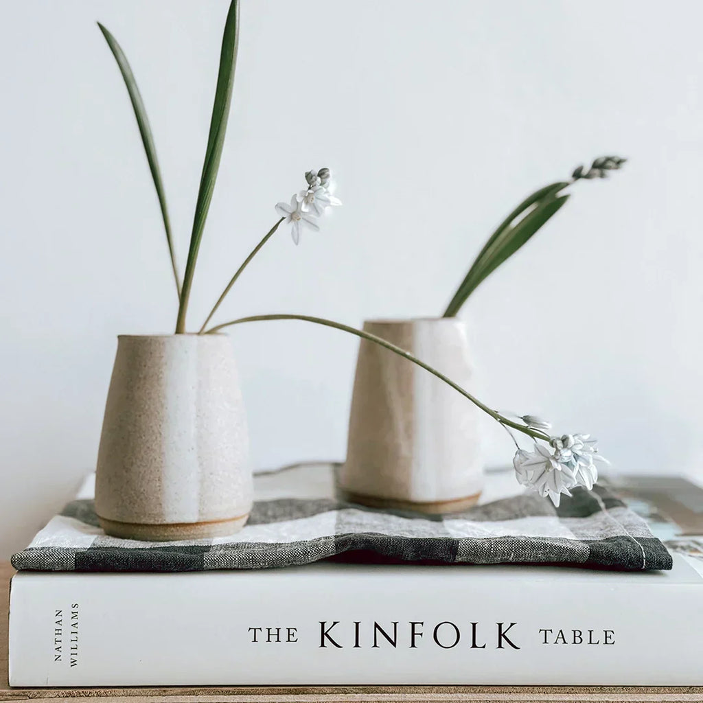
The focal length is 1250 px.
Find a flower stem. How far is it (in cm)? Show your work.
Position in the image: (397, 351)
Opposite edges: (222, 323), (548, 439)
Size in pixels = √((548 − 222)² + (439 − 323)²) = 346 px
Actual size ≈ 11.6 cm
Depth = focal length × actual size / size in pixels = 1250 × 11.6 / 346 = 41.9 cm
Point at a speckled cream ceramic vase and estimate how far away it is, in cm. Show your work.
Position in the image: (174, 440)
Opposite edges: (169, 538), (178, 334)
Size in pixels = √((178 − 169)² + (538 − 334)²) = 204 px
Actual size ≈ 7.2 cm
Depth = focal length × actual size / size in pixels = 1250 × 7.2 / 204 = 44.1 cm
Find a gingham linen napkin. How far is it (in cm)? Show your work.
Position in the image: (366, 533)
Opposite edges: (12, 557), (647, 528)
Size in pixels = √((647 − 12)² + (557 − 528)²) = 636 px
Actual size ≈ 22.3 cm
Depth = focal length × actual size / size in pixels = 1250 × 22.3 / 636 = 43.8 cm
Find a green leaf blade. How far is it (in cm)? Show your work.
Position in the image: (144, 140)
Opposite edges: (104, 26), (180, 298)
Size in pixels = √((180 − 104)² + (298 − 26)²) = 282 px
Actual size ≈ 9.8 cm
Depth = focal length × actual size / size in pixels = 1250 × 9.8 / 282 = 43.4 cm
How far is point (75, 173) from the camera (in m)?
0.591
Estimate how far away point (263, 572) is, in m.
0.420
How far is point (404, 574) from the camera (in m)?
0.419
